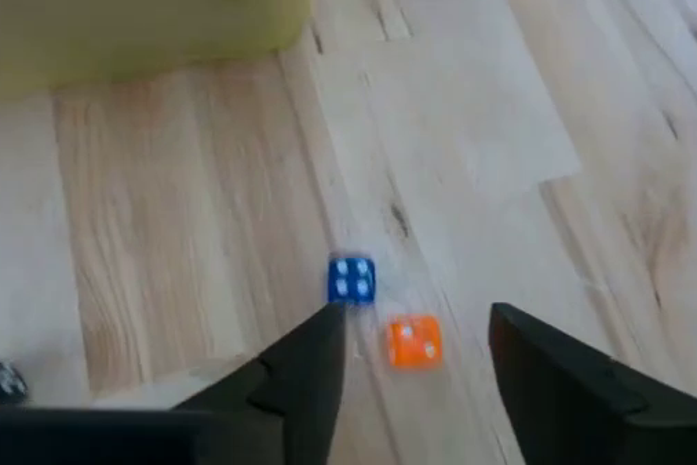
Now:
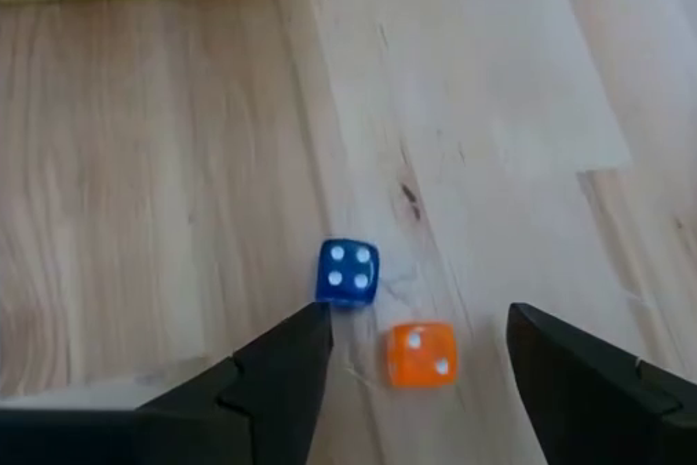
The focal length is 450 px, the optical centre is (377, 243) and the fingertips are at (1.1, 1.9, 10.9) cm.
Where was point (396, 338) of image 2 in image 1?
[393, 331]
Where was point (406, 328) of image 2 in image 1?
[400, 322]
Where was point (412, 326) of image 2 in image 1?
[405, 319]
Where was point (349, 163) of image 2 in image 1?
[346, 191]
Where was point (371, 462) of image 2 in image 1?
[381, 435]
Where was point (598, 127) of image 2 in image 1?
[552, 143]
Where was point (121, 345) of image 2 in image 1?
[178, 350]
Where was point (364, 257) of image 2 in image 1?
[363, 267]
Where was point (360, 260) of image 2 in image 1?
[360, 270]
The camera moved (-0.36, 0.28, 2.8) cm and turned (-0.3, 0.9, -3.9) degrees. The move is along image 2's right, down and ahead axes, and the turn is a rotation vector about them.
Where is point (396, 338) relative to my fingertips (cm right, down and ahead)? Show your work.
Match in image 1: (393, 331)
Lens distortion: small
Corrected for the turn = (393, 331) rotated by (0.3, -0.9, 3.9) degrees = (380, 329)
Parallax in x = 380 - 396 = -16 px
Pixels from centre = 380 - 377 = 3 px
Depth = (focal length * move right - pixels from centre * move ahead) / parallax = (450 * (-0.36) - 3 * 2.8) / (-16) = (-162 - 8.4) / (-16) = -170.4 / (-16) = 10.7 cm
Right of the camera = (x - centre x) * depth / focal length = (396 - 377) * 10.7 / 450 = 0.5 cm
Down from the camera = (y - centre y) * depth / focal length = (338 - 243) * 10.7 / 450 = 2.3 cm
Offset = (right, down, depth) - fingertips = (0.5, 2.3, 10.7) - (1.1, 1.9, 10.9) = (-0.6, 0.4, -0.2) cm
If I closed now, would that point be between the fingertips? yes
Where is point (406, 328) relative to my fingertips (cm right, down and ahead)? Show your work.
Match in image 1: (400, 322)
Lens distortion: small
Corrected for the turn = (400, 322) rotated by (0.3, -0.9, 3.9) degrees = (388, 321)
Parallax in x = 388 - 406 = -18 px
Pixels from centre = 388 - 377 = 11 px
Depth = (focal length * move right - pixels from centre * move ahead) / parallax = (450 * (-0.36) - 11 * 2.8) / (-18) = (-162 - 30.8) / (-18) = -192.8 / (-18) = 10.7 cm
Right of the camera = (x - centre x) * depth / focal length = (406 - 377) * 10.7 / 450 = 0.7 cm
Down from the camera = (y - centre y) * depth / focal length = (328 - 243) * 10.7 / 450 = 2.0 cm
Offset = (right, down, depth) - fingertips = (0.7, 2.0, 10.7) - (1.1, 1.9, 10.9) = (-0.4, 0.1, -0.2) cm
If I closed now, would that point be between the fingertips? yes
